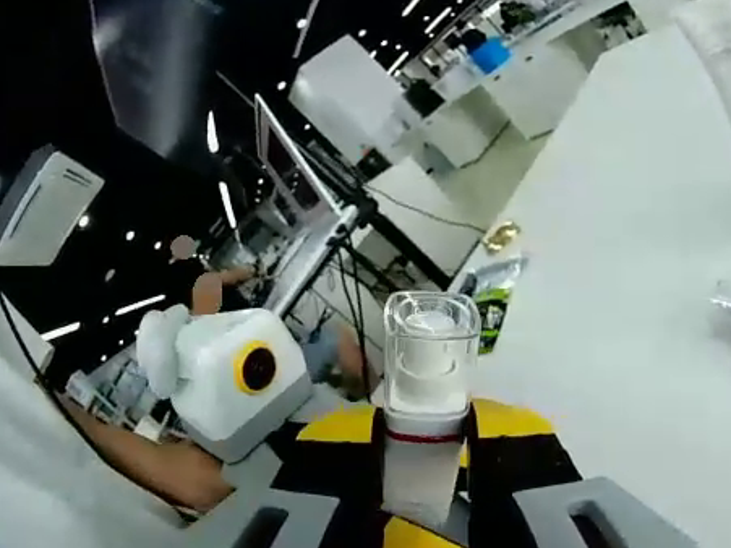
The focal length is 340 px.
point [511, 318] or point [658, 445] nearer camera ... point [658, 445]
point [433, 167] or point [530, 122] nearer camera ... point [530, 122]
point [457, 407] or point [342, 55] nearer camera ... point [457, 407]
point [148, 399] depth estimate (feet) ... 14.6
point [457, 407] to point [658, 445] dist (feet) ... 0.6
